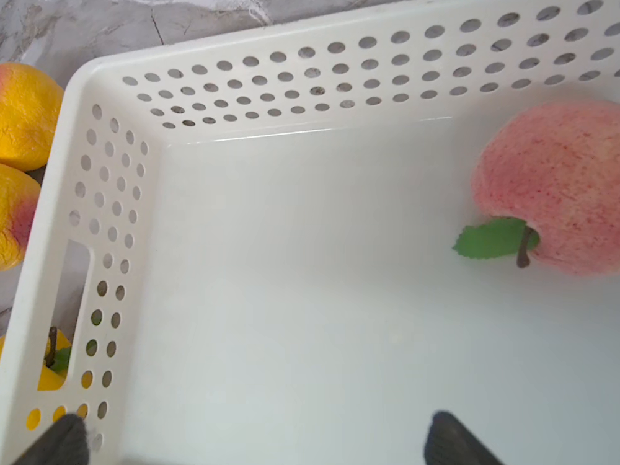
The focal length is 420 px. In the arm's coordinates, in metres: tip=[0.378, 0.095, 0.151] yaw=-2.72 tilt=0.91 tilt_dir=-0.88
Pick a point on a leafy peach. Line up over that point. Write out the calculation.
Leafy peach: pixel (585, 185)
Where the gripper would land: (344, 412)
Error right in the picture ≈ 0.101 m
Error up in the picture ≈ 0.074 m
Picture right, in the arm's axes = (cos(yaw), sin(yaw)) = (cos(-2.72), sin(-2.72)) = (-0.912, -0.409)
Picture up, in the arm's axes = (-sin(yaw), cos(yaw)) = (0.409, -0.912)
Move = error right × picture right + error up × picture up = 0.101 × (-0.912, -0.409) + 0.074 × (0.409, -0.912) = (-0.062, -0.109) m
New position = tip + move = (0.378, 0.095) + (-0.062, -0.109) = (0.316, -0.014) m
Distance to move = √((-0.062)² + (-0.109)²) = 0.125 m
Lined up to begin with (within 0.02 m)? 0.125 ≥ 0.02, so no
